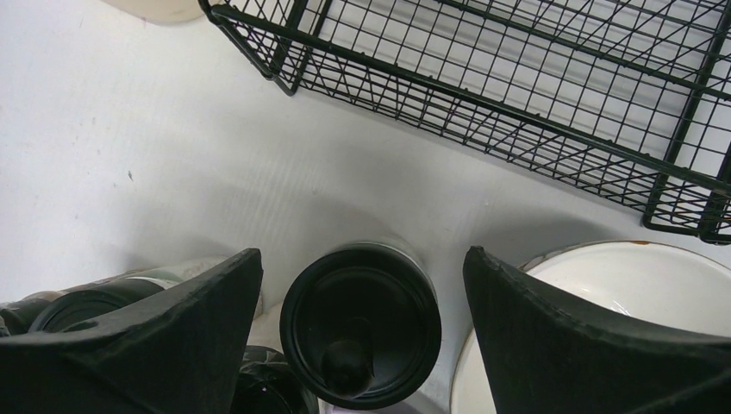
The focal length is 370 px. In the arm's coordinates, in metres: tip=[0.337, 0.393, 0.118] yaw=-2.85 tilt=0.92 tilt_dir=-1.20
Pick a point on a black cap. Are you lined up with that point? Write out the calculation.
Black cap: at (359, 323)
Going straight down, the gripper lands at: (362, 254)
Gap right in the picture ≈ -0.001 m
Gap up in the picture ≈ -0.026 m
Picture right, in the arm's axes = (cos(yaw), sin(yaw)) = (cos(-2.85), sin(-2.85)) = (-0.958, -0.287)
Picture up, in the arm's axes = (-sin(yaw), cos(yaw)) = (0.287, -0.958)
Move = gap right × picture right + gap up × picture up = -0.001 × (-0.958, -0.287) + (-0.026) × (0.287, -0.958) = (-0.007, 0.025) m
Target = tip + move = (0.337, 0.393) + (-0.007, 0.025) = (0.330, 0.418) m
Length of the move = √((-0.007)² + 0.025²) = 0.026 m
Lined up (within 0.02 m)? 0.026 ≥ 0.02, so no
